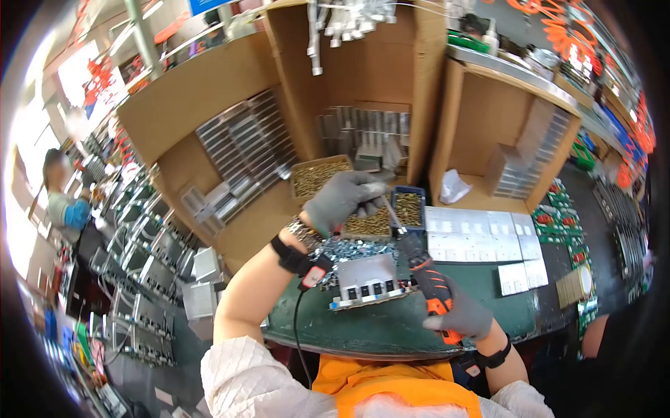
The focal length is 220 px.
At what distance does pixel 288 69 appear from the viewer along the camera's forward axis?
421 mm

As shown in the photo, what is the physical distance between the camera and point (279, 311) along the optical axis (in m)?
0.470

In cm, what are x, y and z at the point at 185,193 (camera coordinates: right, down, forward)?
(-44.0, -2.4, 51.9)

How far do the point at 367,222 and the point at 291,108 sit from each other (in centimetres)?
36.5

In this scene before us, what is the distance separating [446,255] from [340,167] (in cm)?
38.9

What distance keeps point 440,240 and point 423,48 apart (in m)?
0.459

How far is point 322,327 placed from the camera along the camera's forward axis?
43.9cm

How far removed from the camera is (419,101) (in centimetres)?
39.7

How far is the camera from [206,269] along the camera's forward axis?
461mm

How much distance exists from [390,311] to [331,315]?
0.139 metres

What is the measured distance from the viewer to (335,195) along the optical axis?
0.313 meters

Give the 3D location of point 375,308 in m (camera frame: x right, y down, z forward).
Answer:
(0.095, 0.254, 0.458)

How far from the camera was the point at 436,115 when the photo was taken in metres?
0.464

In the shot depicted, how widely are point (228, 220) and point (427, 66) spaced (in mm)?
690

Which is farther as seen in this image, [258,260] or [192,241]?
[192,241]

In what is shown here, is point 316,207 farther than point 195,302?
No

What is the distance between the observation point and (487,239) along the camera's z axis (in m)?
0.495

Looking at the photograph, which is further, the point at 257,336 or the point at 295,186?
the point at 295,186

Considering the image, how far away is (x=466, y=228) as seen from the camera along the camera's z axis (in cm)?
52.5

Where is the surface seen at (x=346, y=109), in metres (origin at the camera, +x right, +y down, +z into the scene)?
(0.035, -0.290, 0.636)

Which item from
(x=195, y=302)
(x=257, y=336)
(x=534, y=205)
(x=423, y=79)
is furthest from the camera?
(x=534, y=205)

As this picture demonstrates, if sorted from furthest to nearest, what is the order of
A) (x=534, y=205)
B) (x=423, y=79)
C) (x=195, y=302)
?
(x=534, y=205) > (x=195, y=302) > (x=423, y=79)

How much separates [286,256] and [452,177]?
1.940ft
